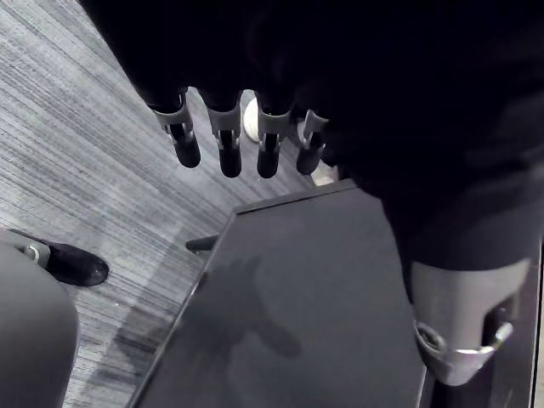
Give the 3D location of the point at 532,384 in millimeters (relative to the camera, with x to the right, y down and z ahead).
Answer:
(100, 67, 98)

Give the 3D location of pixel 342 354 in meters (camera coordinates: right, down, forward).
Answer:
(0.040, 0.089, 0.161)

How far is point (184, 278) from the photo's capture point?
595 millimetres

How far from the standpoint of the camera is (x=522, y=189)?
0.142ft

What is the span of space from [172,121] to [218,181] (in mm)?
537

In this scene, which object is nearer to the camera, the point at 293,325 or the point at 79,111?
the point at 293,325

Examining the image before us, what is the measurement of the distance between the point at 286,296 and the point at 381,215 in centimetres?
10.6

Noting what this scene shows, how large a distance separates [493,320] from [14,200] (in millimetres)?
620

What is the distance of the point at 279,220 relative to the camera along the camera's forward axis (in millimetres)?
310

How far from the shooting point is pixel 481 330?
63mm

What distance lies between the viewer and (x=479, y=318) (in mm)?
61

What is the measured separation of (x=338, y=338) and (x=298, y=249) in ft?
0.316

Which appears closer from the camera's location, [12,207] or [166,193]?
[12,207]

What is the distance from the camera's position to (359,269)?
187 millimetres

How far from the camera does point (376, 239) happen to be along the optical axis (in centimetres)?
19.1

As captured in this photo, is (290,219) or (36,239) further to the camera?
(36,239)

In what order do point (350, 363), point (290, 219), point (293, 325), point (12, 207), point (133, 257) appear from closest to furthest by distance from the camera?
point (350, 363)
point (293, 325)
point (290, 219)
point (12, 207)
point (133, 257)

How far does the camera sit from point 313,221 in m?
0.259

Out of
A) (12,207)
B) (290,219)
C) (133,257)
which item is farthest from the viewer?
(133,257)

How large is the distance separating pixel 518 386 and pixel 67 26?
75.0 cm

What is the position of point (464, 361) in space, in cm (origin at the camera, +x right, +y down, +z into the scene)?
(5.1, 4.1, 7.1)

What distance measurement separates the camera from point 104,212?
19.93 inches

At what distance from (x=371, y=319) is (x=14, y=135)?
0.607 metres
